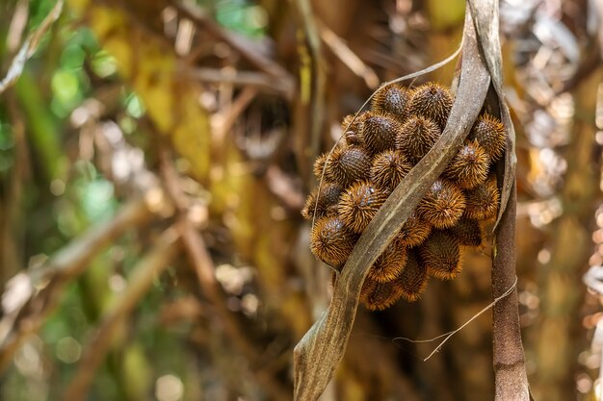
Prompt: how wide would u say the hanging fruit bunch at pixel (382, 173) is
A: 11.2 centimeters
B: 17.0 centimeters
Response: B: 17.0 centimeters

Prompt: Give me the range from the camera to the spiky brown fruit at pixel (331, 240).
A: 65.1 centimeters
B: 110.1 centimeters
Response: B: 110.1 centimeters

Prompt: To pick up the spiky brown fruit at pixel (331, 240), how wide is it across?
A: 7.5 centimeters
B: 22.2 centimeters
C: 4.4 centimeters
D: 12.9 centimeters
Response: C: 4.4 centimeters

